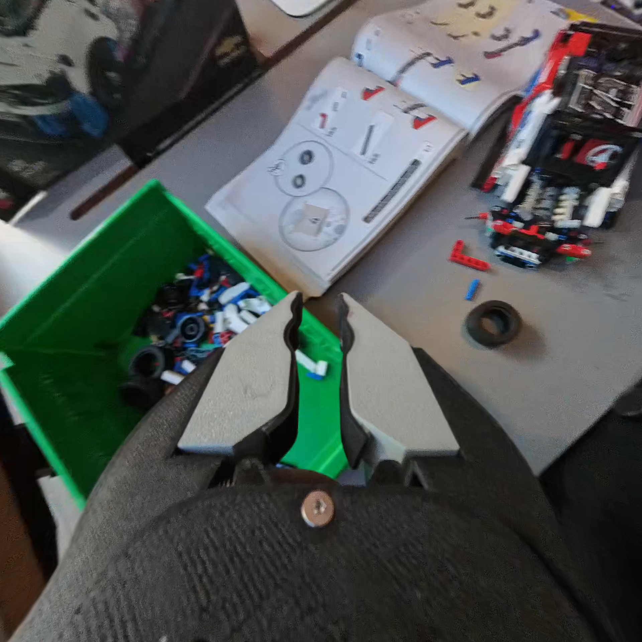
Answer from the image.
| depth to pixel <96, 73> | 13 in |
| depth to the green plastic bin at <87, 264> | 10 in |
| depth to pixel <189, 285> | 13 in |
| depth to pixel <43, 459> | 13 in |
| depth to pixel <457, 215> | 12 in |
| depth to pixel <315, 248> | 12 in |
